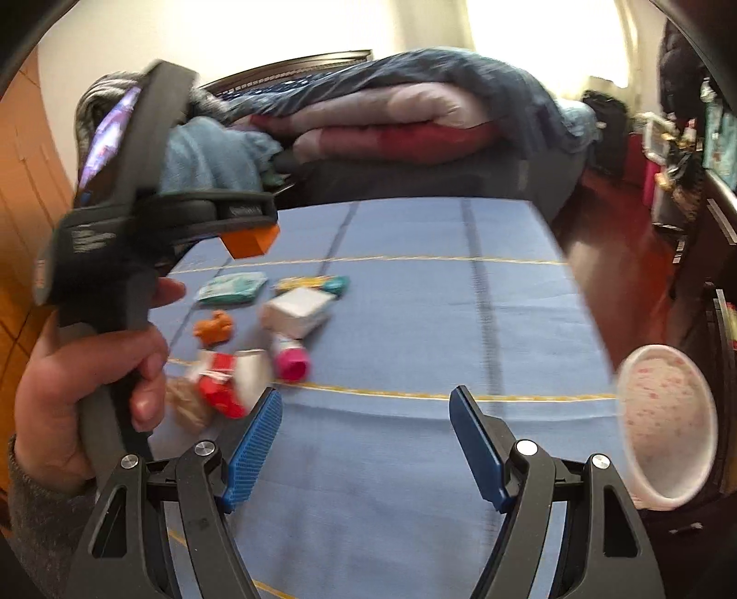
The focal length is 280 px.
how far away is the teal packet near <232, 288> from the camera in this shot
(in inches) Tell me briefly.
Depth: 11.7 in.

What's the z-distance of the white box near <299, 311> from the camera, in inches? Tell me briefly.
Roughly 8.5 in from the viewpoint.

If you measured from the camera, would the red-and-white wrapper near <223, 382> or the pink-capped tube near <290, 359> be closer? Answer in a sentence.
That would be the red-and-white wrapper.

What distance separates the orange scrap near <214, 328> from the camera, in inches? Tell me briefly.
Close to 9.9 in.

The spot at <357, 156> and the spot at <512, 138>: which one is nearer to the camera? Answer in a sentence.
The spot at <512, 138> is closer.

Estimate the distance between the camera and the spot at <131, 358>. (in inches) Tell me briefly.
Estimated at 3.7 in.

How far are the red-and-white wrapper near <223, 382> and the pink-capped tube near <290, 359> from each other, in inches? Answer in a sentence.
I get 2.1 in.

